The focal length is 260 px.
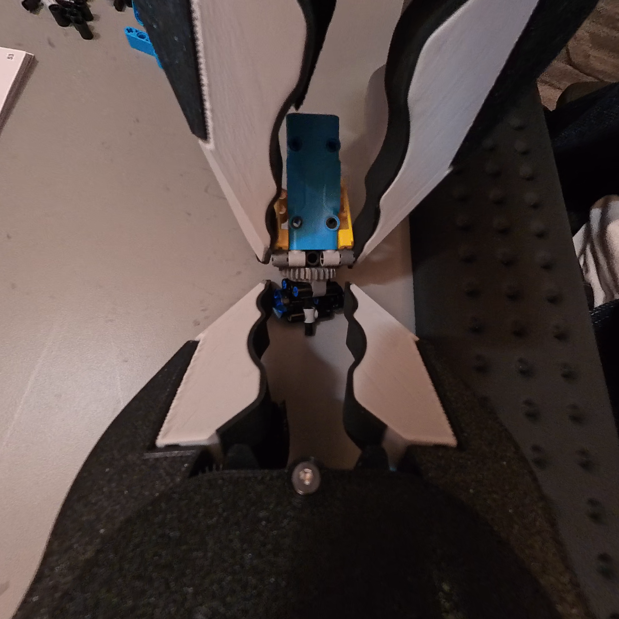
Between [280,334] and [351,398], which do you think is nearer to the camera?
[351,398]

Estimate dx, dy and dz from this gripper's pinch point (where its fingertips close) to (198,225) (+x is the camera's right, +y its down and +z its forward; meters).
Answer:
(-0.068, -0.036, 0.005)

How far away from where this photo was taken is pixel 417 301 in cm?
16.3

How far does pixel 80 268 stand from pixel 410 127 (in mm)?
170

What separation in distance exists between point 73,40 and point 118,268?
0.173 metres

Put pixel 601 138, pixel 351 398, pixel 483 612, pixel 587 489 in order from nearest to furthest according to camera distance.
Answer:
pixel 483 612, pixel 351 398, pixel 587 489, pixel 601 138

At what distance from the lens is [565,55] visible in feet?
5.326

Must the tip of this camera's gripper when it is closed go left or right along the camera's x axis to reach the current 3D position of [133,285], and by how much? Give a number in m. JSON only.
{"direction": "left", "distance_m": 0.097}

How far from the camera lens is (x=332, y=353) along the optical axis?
0.496 ft

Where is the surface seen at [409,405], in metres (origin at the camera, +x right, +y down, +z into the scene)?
(0.027, 0.026, 0.070)

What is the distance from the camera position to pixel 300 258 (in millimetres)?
122

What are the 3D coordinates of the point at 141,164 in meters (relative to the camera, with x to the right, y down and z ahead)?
(-0.104, -0.090, 0.162)

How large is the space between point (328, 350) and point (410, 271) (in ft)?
0.257

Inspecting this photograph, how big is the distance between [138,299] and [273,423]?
0.099 metres

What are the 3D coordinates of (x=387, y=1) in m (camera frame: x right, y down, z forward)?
(0.073, -0.286, 0.241)

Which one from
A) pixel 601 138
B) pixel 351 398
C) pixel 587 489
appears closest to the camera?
pixel 351 398

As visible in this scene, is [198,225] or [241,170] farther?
[198,225]

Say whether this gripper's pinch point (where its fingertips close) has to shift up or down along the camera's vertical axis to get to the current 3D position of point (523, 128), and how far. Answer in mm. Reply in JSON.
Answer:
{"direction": "up", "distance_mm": 115}

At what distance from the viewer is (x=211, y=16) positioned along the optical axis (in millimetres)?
54

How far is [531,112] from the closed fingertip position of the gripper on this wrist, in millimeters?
211

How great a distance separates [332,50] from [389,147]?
0.200m

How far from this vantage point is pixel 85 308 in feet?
0.447

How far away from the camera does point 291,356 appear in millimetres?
147

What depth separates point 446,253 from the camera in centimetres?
15.8

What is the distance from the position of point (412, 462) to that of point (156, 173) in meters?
0.198

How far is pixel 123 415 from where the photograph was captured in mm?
67

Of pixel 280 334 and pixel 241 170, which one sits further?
pixel 280 334
